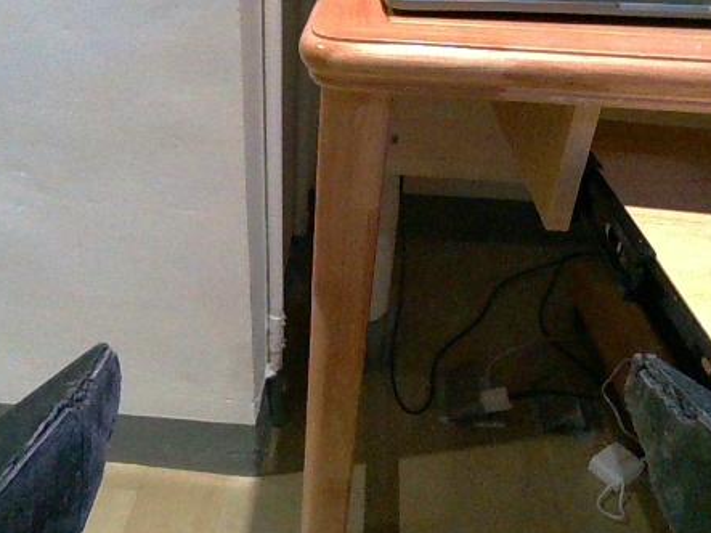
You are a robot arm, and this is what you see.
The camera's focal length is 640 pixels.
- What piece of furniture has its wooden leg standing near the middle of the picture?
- a wooden desk
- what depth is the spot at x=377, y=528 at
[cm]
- By my estimate, the spot at x=377, y=528 is 93.1 cm from the camera.
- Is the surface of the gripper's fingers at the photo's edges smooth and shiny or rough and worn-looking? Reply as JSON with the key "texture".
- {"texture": "rough and worn-looking"}
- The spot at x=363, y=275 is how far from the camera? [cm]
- Along the camera's viewing axis, the spot at x=363, y=275 is 41.1 cm out.
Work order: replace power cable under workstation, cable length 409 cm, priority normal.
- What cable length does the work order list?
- 409 cm
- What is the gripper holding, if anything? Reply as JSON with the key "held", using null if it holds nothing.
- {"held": null}
